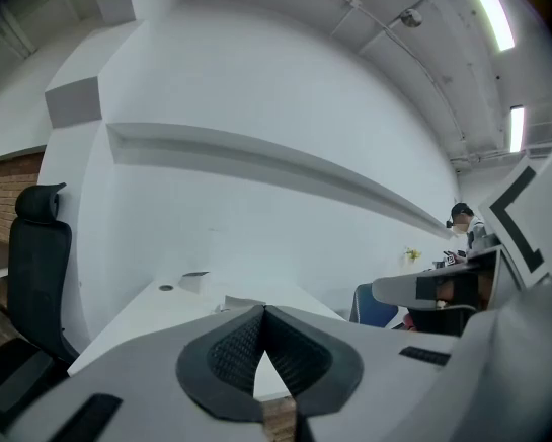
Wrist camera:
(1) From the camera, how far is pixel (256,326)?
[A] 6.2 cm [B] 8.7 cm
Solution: [B] 8.7 cm
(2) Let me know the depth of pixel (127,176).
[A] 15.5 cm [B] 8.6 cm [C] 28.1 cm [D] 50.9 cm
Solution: [D] 50.9 cm
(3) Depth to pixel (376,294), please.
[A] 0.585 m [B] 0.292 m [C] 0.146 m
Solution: [C] 0.146 m
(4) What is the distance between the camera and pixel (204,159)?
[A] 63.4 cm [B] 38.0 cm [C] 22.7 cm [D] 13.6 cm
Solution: [A] 63.4 cm
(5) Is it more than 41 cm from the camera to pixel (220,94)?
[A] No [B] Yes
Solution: [B] Yes
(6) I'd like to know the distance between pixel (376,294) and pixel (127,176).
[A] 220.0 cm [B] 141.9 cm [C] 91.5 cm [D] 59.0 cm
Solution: [C] 91.5 cm
